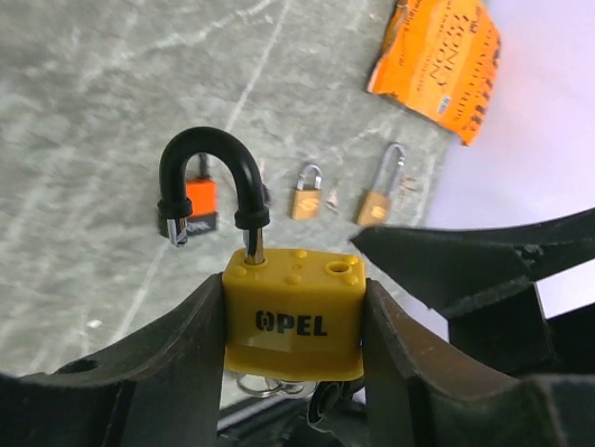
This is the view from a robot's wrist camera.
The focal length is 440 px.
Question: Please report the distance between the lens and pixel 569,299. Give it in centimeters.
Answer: roughly 59.8 cm

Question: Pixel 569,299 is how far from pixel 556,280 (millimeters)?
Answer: roughly 31 mm

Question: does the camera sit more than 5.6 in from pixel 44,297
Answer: yes

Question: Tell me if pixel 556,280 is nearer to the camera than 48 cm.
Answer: no

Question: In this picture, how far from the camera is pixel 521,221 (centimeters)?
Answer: roughly 63.9 cm

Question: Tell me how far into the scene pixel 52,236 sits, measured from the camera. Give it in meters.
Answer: roughly 0.294 m

